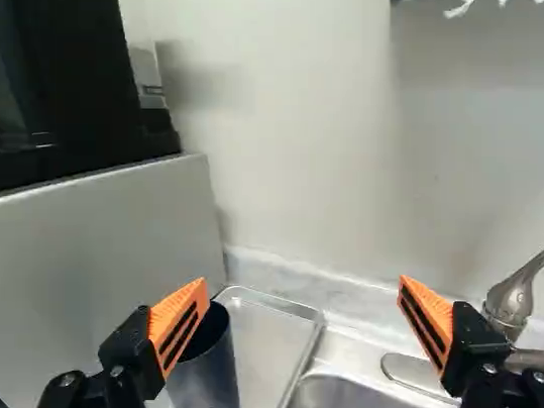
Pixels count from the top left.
> Depth to the cup at x=206, y=385, please. Round it. Tell me briefly.
Looks like 0.25 metres.
> So is the tray at x=284, y=307 further from the camera than 0.3 metres, would you say? Yes or no?
Yes.
> Which of the two, point x=82, y=14 or point x=123, y=380, is further from the camera? Tell me briefly.
I think point x=82, y=14.
> Looking at this photo, what's the depth of point x=446, y=89? Round it. Tell me briefly.
The depth is 0.31 metres.
